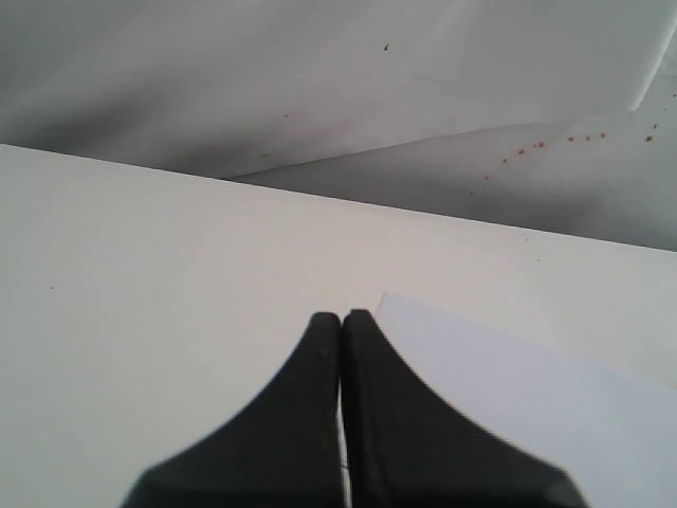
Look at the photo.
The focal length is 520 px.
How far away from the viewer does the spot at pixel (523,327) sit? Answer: ~22.0 in
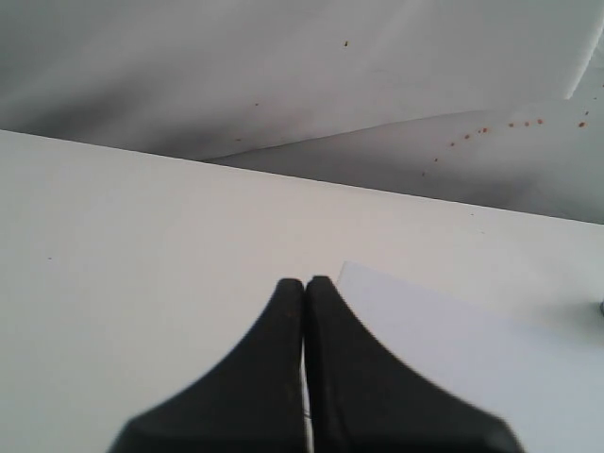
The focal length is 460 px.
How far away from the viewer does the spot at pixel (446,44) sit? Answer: ~28.5 in
